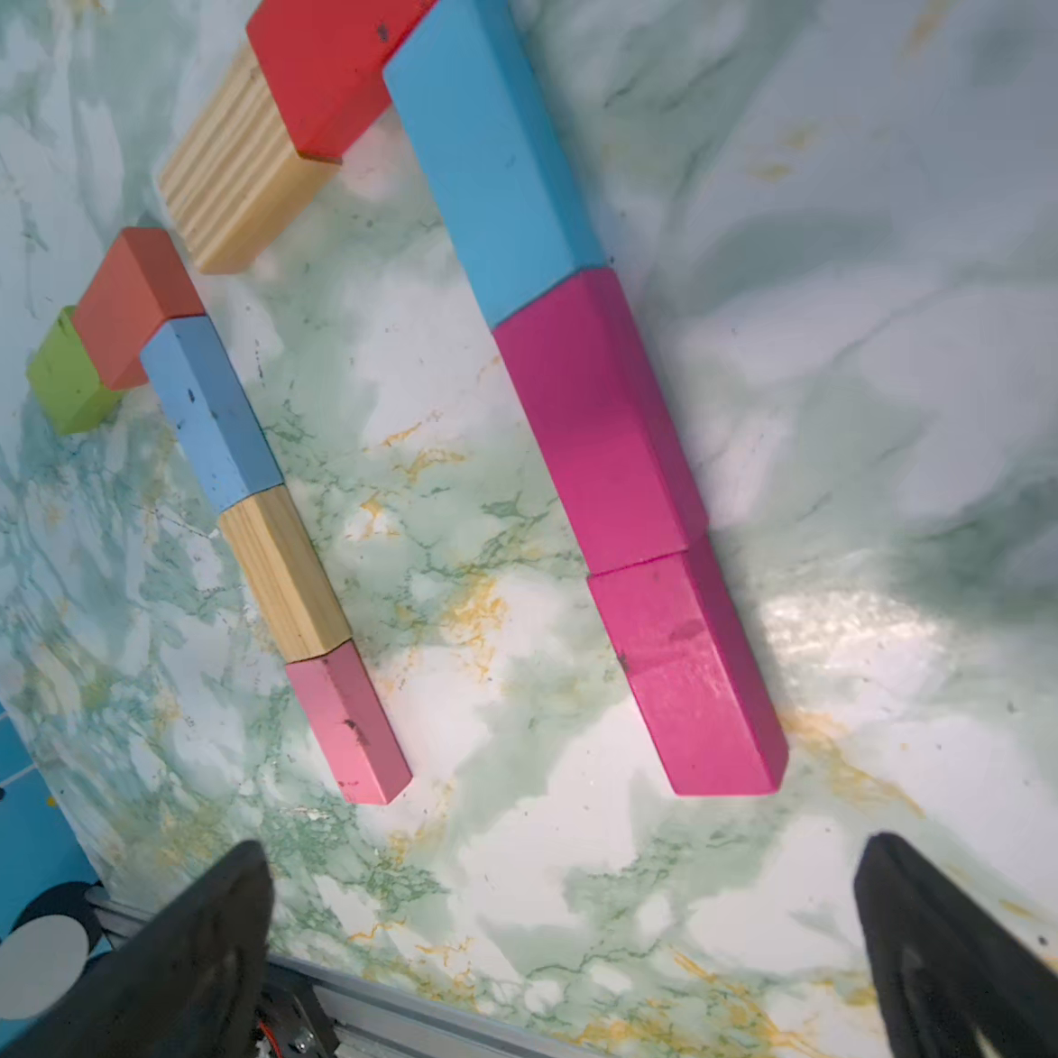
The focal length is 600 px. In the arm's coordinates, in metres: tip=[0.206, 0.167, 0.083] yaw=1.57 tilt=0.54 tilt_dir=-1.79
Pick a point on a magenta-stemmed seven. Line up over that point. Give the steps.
Magenta-stemmed seven: pixel (584, 423)
Going straight down, the gripper lands at: (679, 679)
Error right in the image ≈ -0.025 m
Error up in the image ≈ 0.055 m
Image right, in the arm's axes = (cos(yaw), sin(yaw)) = (cos(1.57), sin(1.57)) = (0.001, 1.000)
Image up, in the arm's axes = (-sin(yaw), cos(yaw)) = (-1.000, 0.001)
Move = error right * image right + error up * image up = -0.025 * (0.001, 1.000) + 0.055 * (-1.000, 0.001) = (-0.055, -0.025) m
New position = tip + move = (0.206, 0.167) + (-0.055, -0.025) = (0.151, 0.142) m
Distance to move = sqrt((-0.055)^2 + (-0.025)^2) = 0.060 m
Lined up before moving (within 0.02 m)? 0.060 >= 0.02, so no
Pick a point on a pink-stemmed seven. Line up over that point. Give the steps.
Pink-stemmed seven: pixel (288, 572)
Going straight down, the gripper lands at: (679, 679)
Error right in the image ≈ -0.146 m
Error up in the image ≈ -0.007 m, after correcting for the viewing angle (in raw pixels, the point is above the landing spot)
Image right, in the arm's axes = (cos(yaw), sin(yaw)) = (cos(1.57), sin(1.57)) = (0.001, 1.000)
Image up, in the arm's axes = (-sin(yaw), cos(yaw)) = (-1.000, 0.001)
Move = error right * image right + error up * image up = -0.146 * (0.001, 1.000) + (-0.007) * (-1.000, 0.001) = (0.007, -0.146) m
New position = tip + move = (0.206, 0.167) + (0.007, -0.146) = (0.213, 0.021) m
Distance to move = sqrt(0.007^2 + (-0.146)^2) = 0.146 m
Lined up before moving (within 0.02 m)? 0.146 >= 0.02, so no
